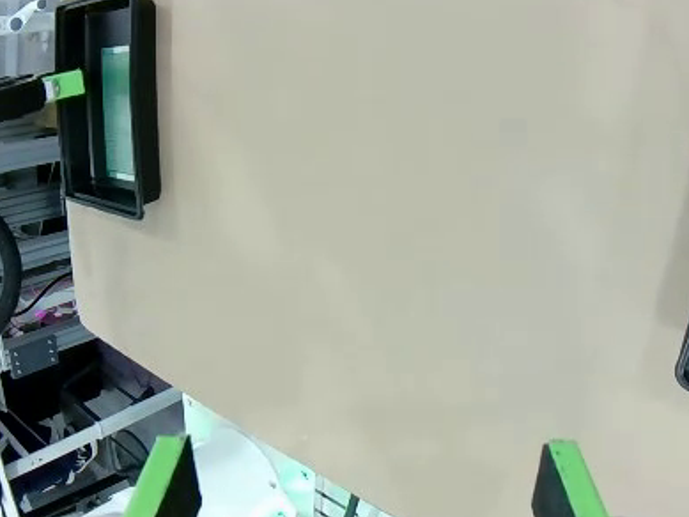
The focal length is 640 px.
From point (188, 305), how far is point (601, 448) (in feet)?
1.159

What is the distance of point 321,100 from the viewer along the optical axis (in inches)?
15.06

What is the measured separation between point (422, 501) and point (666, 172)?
269mm

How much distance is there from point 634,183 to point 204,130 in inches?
12.22

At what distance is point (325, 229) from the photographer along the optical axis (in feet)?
1.334

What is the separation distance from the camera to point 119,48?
511 millimetres

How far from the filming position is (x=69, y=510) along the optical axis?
2.464m

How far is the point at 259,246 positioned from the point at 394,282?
0.385 feet

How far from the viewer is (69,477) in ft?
7.322

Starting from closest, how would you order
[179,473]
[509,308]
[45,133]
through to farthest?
[179,473], [509,308], [45,133]

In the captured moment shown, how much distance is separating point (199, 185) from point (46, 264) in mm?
1275

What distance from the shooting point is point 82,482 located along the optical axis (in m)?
2.532

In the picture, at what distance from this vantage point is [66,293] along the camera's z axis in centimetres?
206.4

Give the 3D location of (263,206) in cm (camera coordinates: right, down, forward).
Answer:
(-5.7, -3.7, 43.9)

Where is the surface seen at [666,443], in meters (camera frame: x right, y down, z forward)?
(0.166, 0.095, 0.287)

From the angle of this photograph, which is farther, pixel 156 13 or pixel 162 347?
pixel 162 347

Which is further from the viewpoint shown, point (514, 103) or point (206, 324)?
point (206, 324)

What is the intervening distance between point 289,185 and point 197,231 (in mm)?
115

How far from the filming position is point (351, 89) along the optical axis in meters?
0.366

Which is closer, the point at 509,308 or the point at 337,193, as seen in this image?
the point at 509,308

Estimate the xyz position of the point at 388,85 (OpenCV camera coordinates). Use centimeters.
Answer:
(2.5, -9.8, 34.9)

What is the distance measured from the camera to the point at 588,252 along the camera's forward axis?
0.974ft

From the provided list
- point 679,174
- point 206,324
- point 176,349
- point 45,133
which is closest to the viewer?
point 679,174
